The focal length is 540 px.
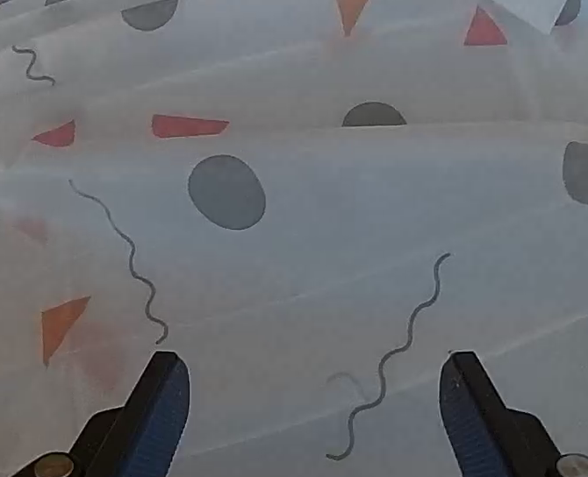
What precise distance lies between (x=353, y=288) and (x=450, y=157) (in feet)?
0.199

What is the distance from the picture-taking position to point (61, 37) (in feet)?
0.829

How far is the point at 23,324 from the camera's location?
0.214 metres

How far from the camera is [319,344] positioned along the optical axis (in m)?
0.195

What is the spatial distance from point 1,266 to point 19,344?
44 millimetres

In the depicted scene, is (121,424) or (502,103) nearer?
(121,424)

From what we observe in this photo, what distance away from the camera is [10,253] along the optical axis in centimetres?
23.4

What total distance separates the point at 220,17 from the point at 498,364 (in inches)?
8.09

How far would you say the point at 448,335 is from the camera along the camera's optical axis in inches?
7.43

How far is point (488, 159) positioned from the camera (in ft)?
0.569

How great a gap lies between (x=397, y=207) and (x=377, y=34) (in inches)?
4.64

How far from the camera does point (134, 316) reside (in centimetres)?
21.0

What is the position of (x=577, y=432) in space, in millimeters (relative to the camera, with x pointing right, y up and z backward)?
(101, -71, -167)

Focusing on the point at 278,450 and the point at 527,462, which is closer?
the point at 527,462

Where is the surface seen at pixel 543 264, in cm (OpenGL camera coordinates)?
(9.0, -1.0, -18.0)

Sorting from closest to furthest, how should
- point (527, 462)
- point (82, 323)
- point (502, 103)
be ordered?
1. point (527, 462)
2. point (82, 323)
3. point (502, 103)

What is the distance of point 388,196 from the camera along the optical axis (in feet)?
0.617

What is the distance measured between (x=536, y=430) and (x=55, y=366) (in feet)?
0.606

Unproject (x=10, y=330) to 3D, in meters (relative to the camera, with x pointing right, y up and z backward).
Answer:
(-0.125, -0.041, -0.213)

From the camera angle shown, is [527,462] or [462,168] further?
[462,168]

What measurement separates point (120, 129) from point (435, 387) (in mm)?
185

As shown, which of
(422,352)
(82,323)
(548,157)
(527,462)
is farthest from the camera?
(82,323)

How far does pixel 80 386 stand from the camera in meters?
0.197
